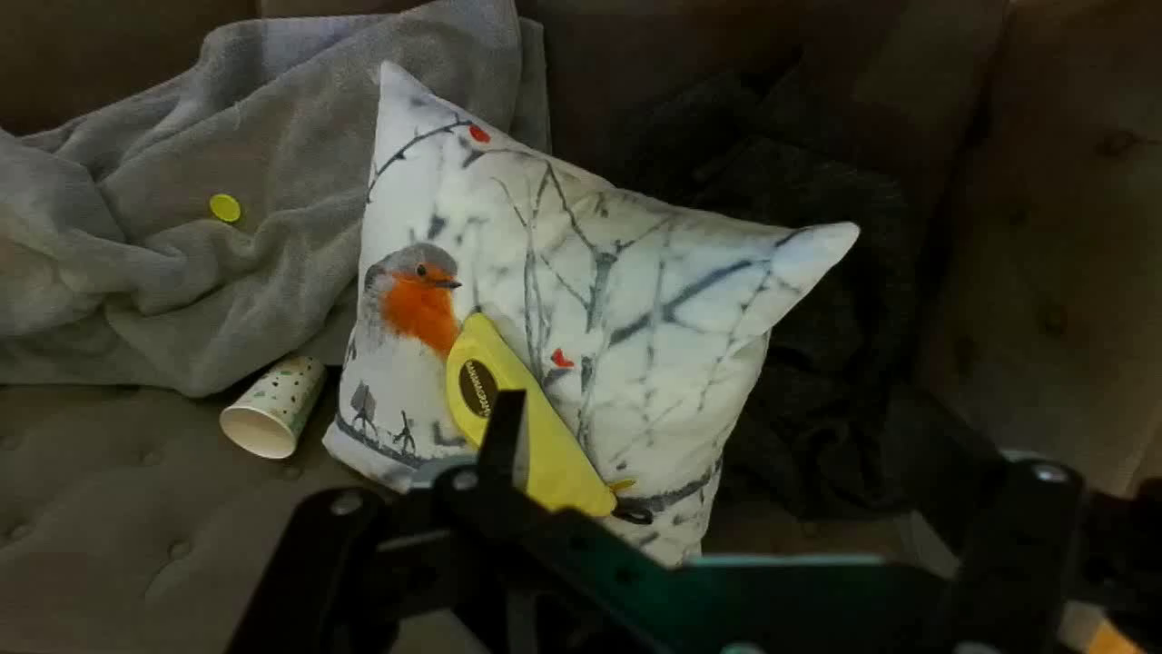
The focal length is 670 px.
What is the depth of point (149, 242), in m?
0.73
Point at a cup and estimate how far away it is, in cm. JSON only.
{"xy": [264, 419], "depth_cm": 76.6}
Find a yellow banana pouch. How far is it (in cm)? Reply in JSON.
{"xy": [486, 369], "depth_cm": 55.5}
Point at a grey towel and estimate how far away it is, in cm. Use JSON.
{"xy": [159, 296], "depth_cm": 72.4}
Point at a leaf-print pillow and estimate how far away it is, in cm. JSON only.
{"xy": [631, 289], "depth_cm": 55.5}
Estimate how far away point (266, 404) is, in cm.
74.7
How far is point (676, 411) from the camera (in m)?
0.56
